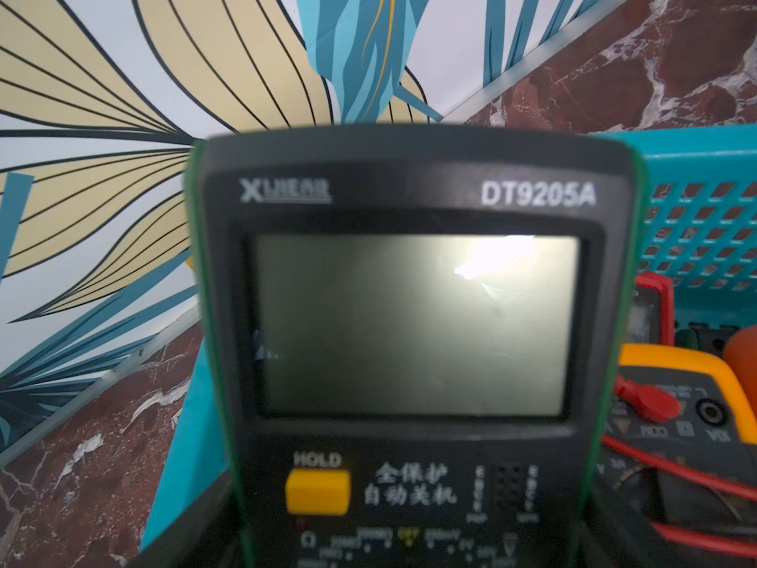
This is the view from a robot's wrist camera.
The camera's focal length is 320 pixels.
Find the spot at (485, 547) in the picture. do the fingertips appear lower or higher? In the picture, the fingertips appear higher than the spot at (485, 547).
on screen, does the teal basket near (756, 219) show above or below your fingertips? In the image, the teal basket near (756, 219) is above the fingertips.
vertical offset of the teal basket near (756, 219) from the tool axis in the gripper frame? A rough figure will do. The up/down offset of the teal basket near (756, 219) from the tool axis, in gripper coordinates, is 5 cm up.
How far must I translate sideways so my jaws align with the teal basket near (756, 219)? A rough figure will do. To be in line with the teal basket near (756, 219), the fingertips should slide 16 cm right.
